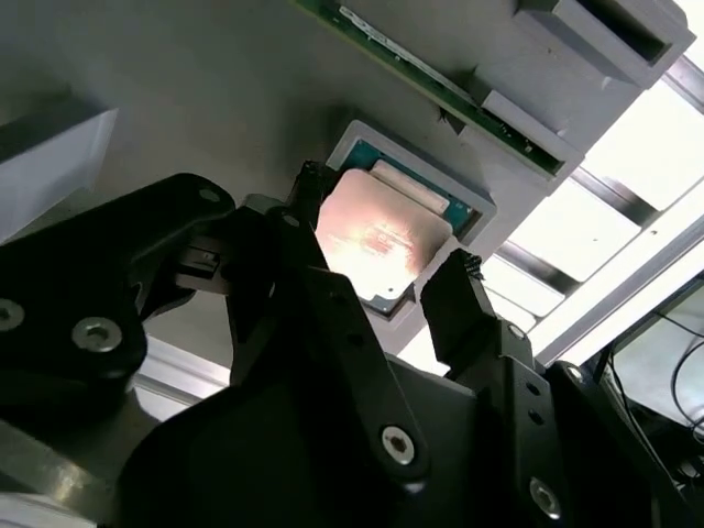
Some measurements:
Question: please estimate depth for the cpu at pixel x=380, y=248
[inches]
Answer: 6.0 in

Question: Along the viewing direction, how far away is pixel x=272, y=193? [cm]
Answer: 15.8 cm

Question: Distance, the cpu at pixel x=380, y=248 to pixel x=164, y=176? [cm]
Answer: 8.1 cm

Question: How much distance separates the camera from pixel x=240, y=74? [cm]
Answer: 13.6 cm

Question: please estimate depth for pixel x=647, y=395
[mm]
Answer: 1258 mm

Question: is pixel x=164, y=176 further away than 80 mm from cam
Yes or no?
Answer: yes

